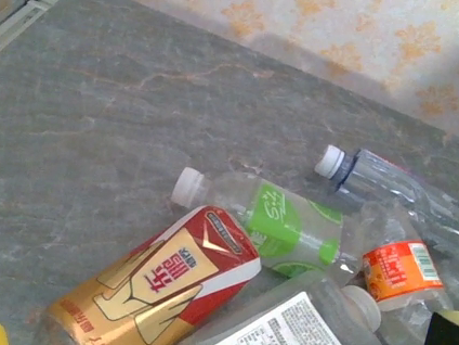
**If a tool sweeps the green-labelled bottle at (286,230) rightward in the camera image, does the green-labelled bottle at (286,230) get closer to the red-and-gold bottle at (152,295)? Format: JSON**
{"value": "no"}

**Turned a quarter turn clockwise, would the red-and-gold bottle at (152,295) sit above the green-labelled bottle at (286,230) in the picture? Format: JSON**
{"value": "yes"}

